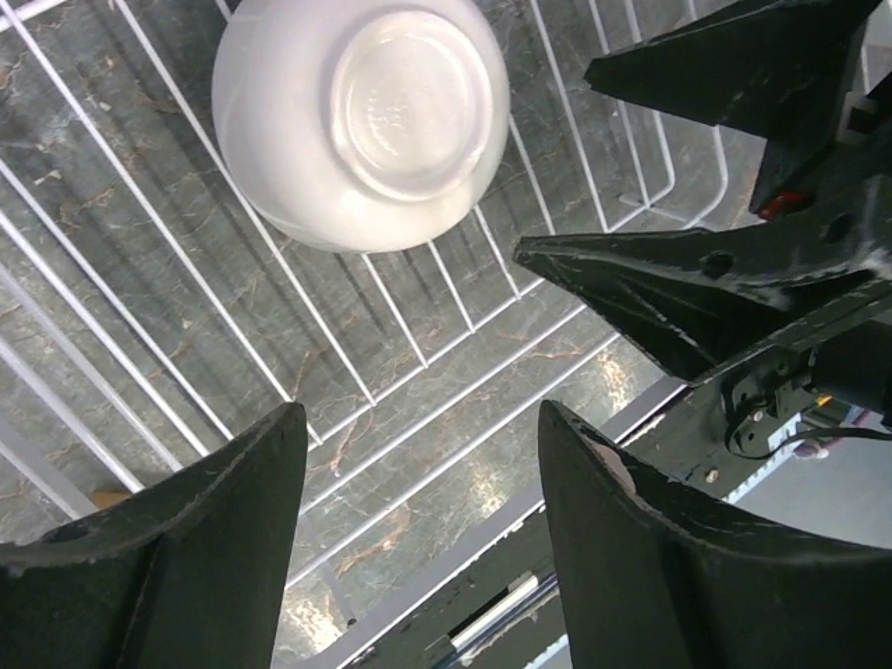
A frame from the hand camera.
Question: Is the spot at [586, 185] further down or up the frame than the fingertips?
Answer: up

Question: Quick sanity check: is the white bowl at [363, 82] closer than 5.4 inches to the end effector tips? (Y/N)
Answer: Y

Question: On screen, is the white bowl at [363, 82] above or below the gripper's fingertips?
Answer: above

